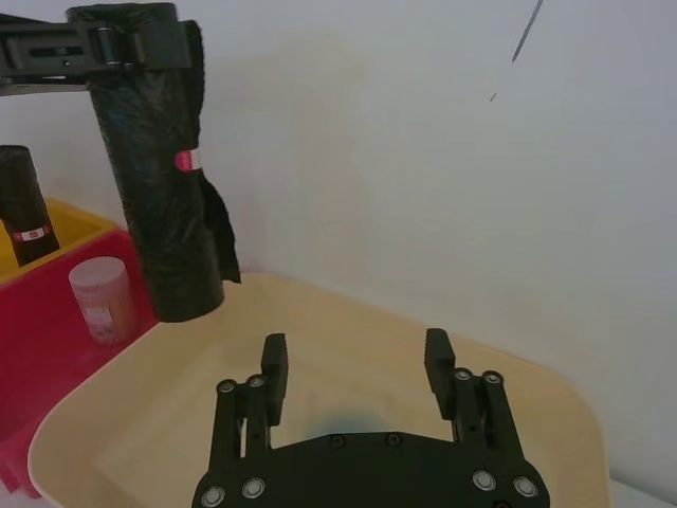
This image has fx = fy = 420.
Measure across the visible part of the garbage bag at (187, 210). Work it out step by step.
Physical size ≈ 13.0 cm
Endpoints: (147, 71), (215, 307)
Apparent size = √((215 − 147)² + (307 − 71)²) = 246 px
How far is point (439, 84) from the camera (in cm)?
27.9
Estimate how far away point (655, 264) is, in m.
0.270
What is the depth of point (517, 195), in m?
0.291
